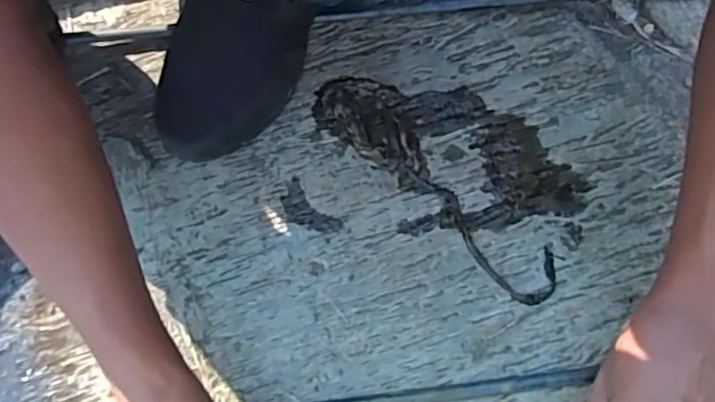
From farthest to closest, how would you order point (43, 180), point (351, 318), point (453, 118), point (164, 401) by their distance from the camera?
point (453, 118)
point (351, 318)
point (164, 401)
point (43, 180)

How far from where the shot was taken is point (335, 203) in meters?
0.489

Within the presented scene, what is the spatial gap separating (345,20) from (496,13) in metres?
0.138

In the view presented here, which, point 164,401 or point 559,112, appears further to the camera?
point 559,112

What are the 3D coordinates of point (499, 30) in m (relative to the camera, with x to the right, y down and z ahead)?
(0.128, -0.155, 0.539)

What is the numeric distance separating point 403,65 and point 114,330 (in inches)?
12.77

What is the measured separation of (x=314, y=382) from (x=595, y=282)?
233 mm

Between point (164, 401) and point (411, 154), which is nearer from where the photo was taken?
point (164, 401)

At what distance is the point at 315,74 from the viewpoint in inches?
20.68

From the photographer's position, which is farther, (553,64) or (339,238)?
(553,64)

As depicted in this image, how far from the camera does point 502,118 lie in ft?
1.678

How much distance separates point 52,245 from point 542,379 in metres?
0.338

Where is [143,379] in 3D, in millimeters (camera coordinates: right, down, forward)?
(-125, 105, 349)

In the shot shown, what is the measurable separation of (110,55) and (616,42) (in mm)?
463

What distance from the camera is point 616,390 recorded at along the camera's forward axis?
1.215ft

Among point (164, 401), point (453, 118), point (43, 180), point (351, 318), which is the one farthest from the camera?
point (453, 118)

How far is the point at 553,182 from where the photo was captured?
0.491 metres

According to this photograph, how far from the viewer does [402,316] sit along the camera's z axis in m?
0.461

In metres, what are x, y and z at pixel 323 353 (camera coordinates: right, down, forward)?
(-0.026, 0.117, 0.455)

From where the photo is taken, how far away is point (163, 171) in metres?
0.509

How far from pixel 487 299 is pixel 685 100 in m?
0.253

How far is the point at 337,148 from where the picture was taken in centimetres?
50.2

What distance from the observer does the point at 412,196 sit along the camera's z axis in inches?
19.28
